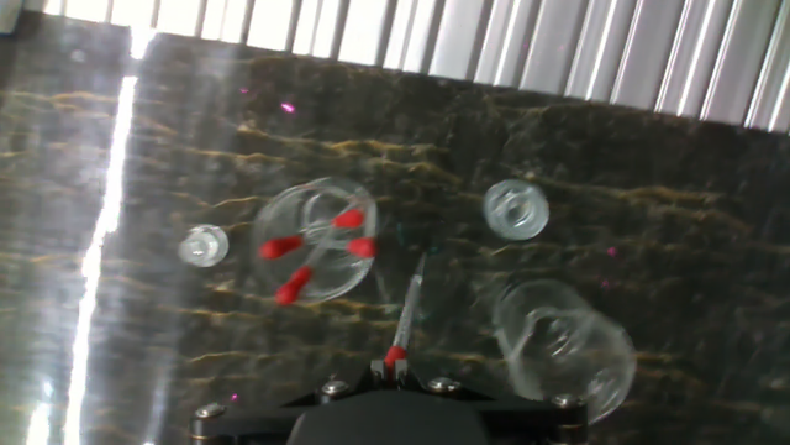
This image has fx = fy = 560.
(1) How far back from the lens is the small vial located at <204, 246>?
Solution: 49.9 centimetres.
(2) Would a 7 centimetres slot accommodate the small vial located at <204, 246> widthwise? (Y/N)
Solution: Y.
